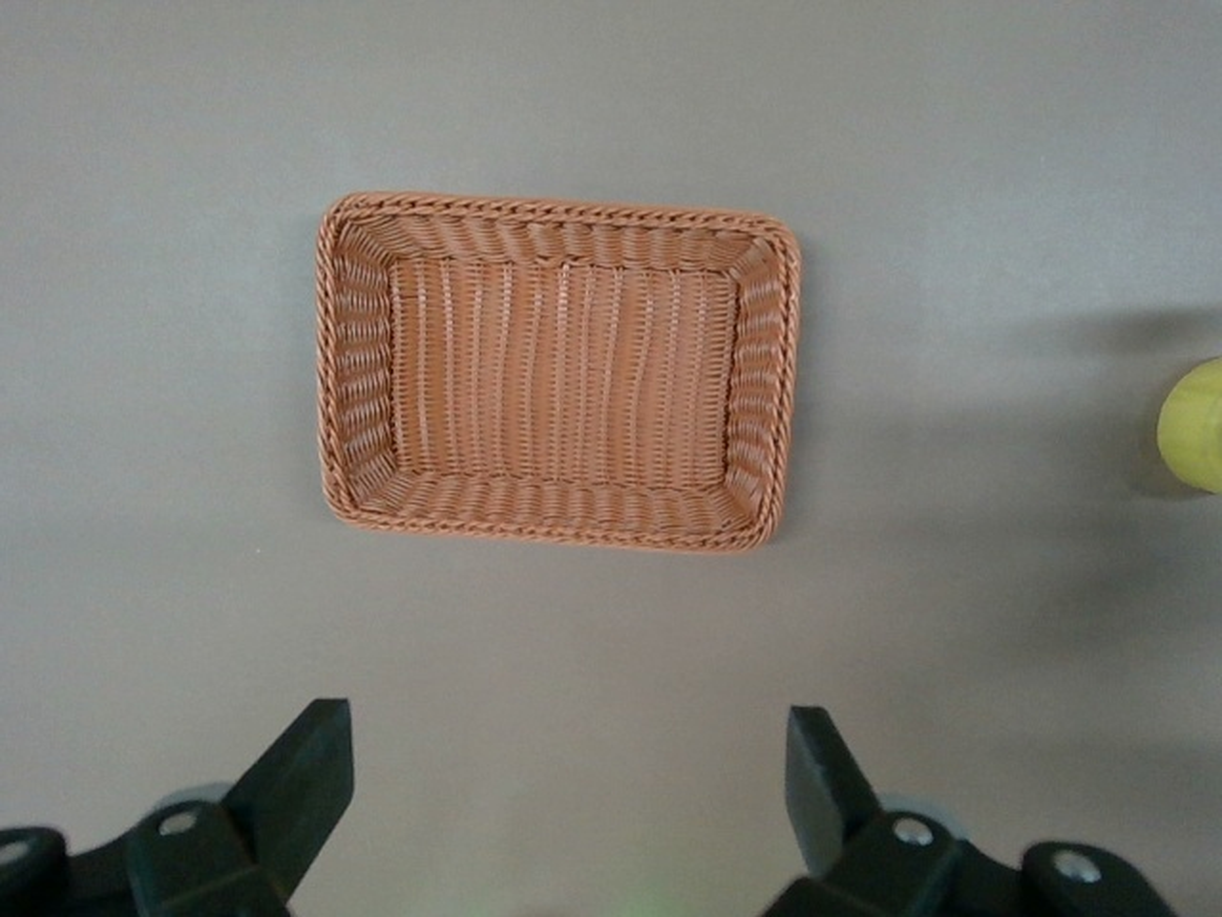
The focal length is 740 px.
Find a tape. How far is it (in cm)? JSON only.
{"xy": [1194, 423], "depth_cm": 55.8}
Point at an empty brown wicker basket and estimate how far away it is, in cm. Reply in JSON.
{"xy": [554, 213], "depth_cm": 52.2}
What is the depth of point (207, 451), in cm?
61.5
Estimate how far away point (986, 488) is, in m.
0.603
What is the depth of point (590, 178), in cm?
57.1
